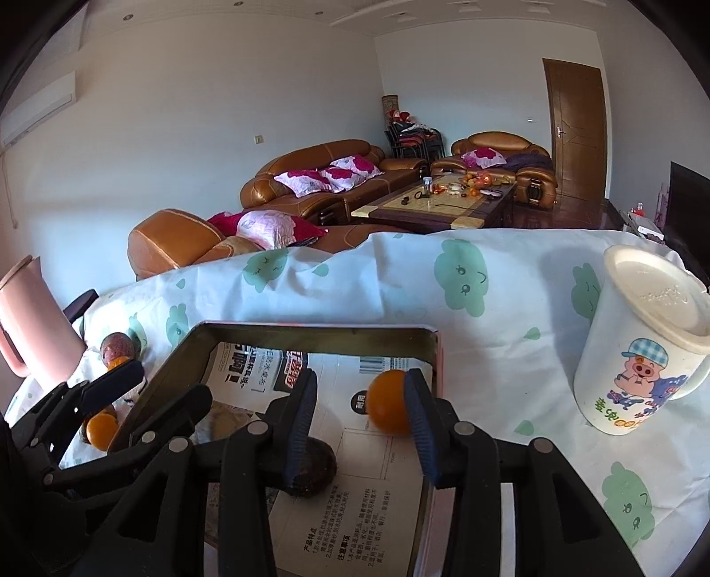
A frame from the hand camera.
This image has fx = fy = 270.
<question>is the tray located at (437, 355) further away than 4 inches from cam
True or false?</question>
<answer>true</answer>
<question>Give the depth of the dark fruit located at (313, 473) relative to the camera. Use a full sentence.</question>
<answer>The camera depth at the dark fruit located at (313, 473) is 4.8 inches.</answer>
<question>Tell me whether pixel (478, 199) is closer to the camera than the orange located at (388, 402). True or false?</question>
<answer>false</answer>
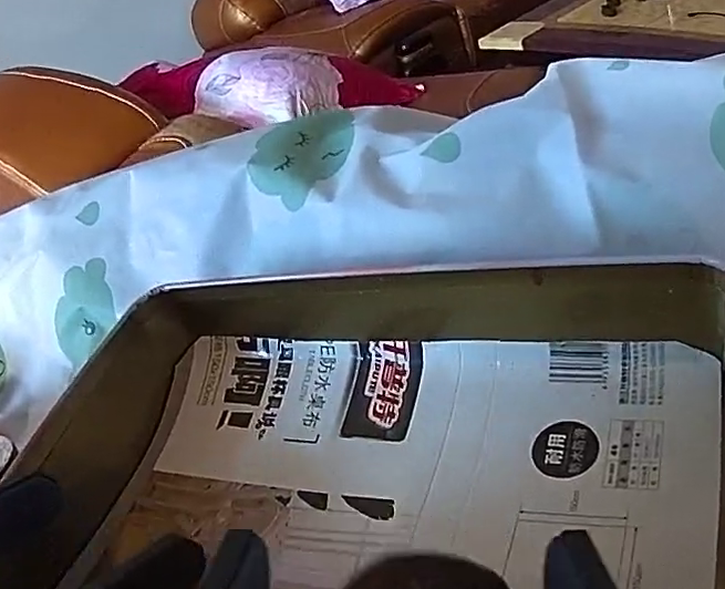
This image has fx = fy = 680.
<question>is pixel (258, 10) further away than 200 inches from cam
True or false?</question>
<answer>false</answer>
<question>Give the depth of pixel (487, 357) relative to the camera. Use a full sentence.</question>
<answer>The camera depth at pixel (487, 357) is 8.3 inches.</answer>
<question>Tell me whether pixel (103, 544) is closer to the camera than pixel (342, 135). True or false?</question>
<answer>true</answer>
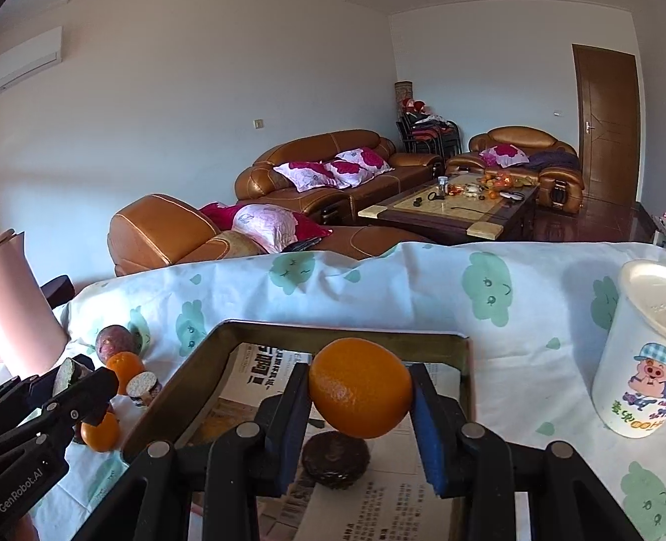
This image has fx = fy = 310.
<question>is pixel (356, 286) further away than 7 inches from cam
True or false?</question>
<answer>true</answer>
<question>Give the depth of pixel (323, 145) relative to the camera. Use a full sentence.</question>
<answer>The camera depth at pixel (323, 145) is 115.3 inches.</answer>
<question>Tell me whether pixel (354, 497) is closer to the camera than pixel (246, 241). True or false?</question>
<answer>true</answer>
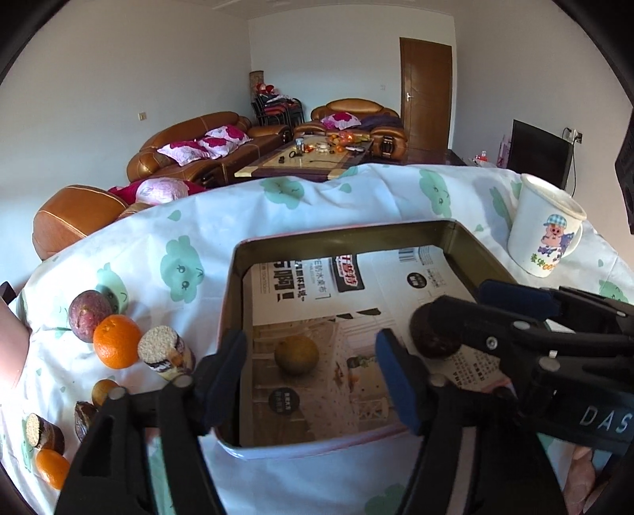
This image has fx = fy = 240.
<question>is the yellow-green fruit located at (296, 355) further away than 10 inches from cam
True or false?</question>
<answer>false</answer>
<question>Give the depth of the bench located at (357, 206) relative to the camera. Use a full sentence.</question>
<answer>The camera depth at the bench located at (357, 206) is 8.8 inches.</answer>
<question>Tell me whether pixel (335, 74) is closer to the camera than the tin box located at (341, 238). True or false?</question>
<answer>false</answer>
